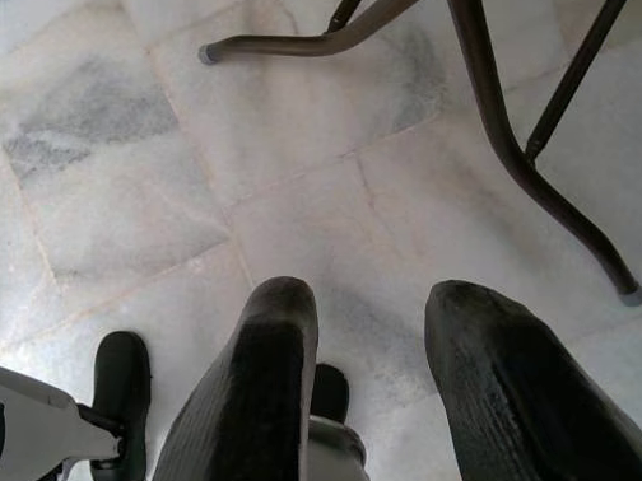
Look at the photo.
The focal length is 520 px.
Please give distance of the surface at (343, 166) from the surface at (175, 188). about 23.3 cm
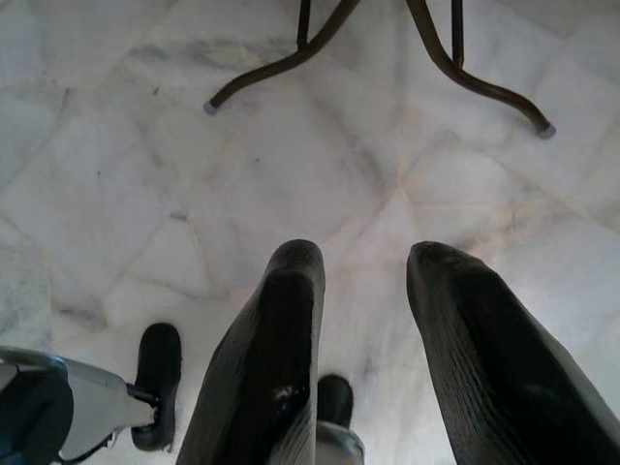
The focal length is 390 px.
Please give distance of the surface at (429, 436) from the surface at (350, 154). about 50.6 cm
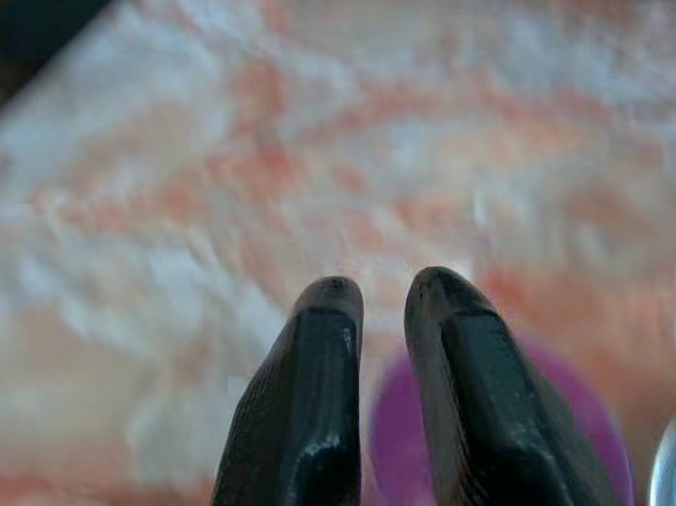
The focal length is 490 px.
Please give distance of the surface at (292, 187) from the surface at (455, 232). about 11.5 cm
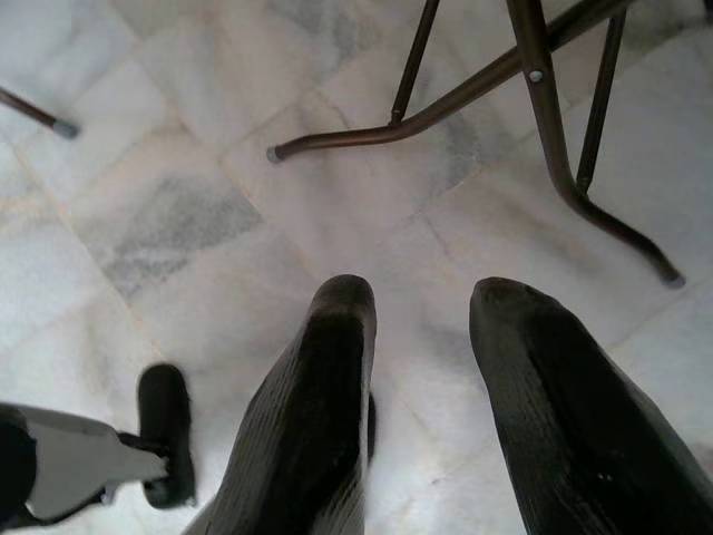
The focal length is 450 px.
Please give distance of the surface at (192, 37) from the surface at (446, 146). about 50.7 cm
